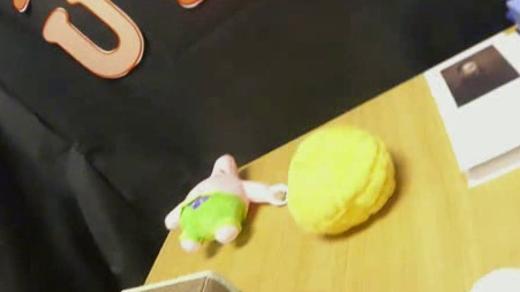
Question: Can you estimate how wide the yellow round plush actually is? [cm] Round it.
Answer: 14

Question: Say the depth of the white book at (x=514, y=110). [cm] Round it.
Answer: 39

Question: How far from the white book at (x=514, y=110) is the yellow round plush at (x=340, y=170)? [cm] Round it.
Answer: 24

